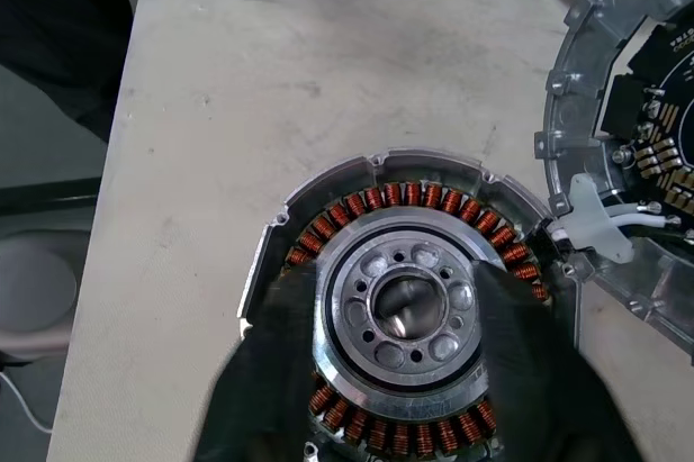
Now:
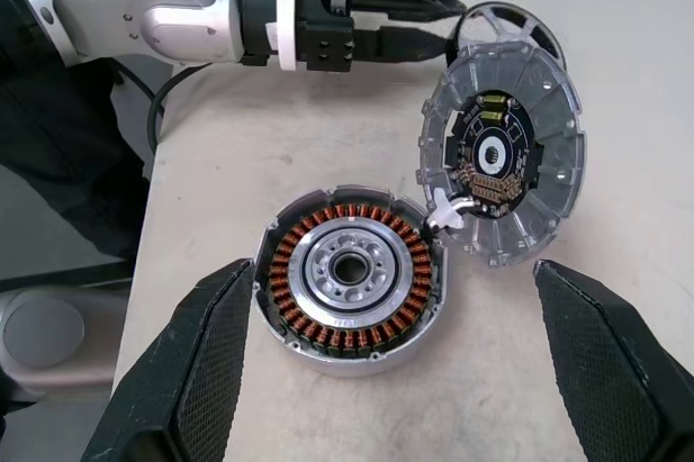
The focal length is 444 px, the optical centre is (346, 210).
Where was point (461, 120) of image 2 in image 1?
[664, 44]
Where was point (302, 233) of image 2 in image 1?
[328, 232]
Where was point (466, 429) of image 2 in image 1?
out of view
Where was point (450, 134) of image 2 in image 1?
[624, 70]
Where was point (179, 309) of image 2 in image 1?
on the gripper
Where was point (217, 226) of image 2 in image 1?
[206, 194]
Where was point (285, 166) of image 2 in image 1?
[307, 99]
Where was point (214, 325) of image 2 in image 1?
on the gripper
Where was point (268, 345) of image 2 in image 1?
hidden
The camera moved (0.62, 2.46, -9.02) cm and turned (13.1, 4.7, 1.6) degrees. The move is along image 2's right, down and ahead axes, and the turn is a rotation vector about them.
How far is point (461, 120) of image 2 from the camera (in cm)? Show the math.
In image 1: (664, 44)
Lens distortion: small
Corrected for the turn = (664, 44) rotated by (-13.1, -4.7, -1.6) degrees = (593, 150)
Parallax in x = 593 - 461 = 132 px
Pixels from centre = 593 - 346 = 247 px
Depth = (focal length · move right - pixels from centre · move ahead) / parallax = (444 · 0.62 - 247 · (-9.02)) / 132 = (275.28 - (-2227.94)) / 132 = 2503.22 / 132 = 19.0 cm
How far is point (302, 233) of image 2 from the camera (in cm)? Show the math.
In image 1: (328, 232)
Lens distortion: small
Corrected for the turn = (328, 232) rotated by (-13.1, -4.7, -1.6) degrees = (292, 338)
Parallax in y = 338 - 233 = 105 px
Pixels from centre = 338 - 210 = 128 px
Depth = (focal length · move down - pixels from centre · move ahead) / parallax = (444 · 2.46 - 128 · (-9.02)) / 105 = (1092.24 - (-1154.56)) / 105 = 2246.8 / 105 = 21.4 cm
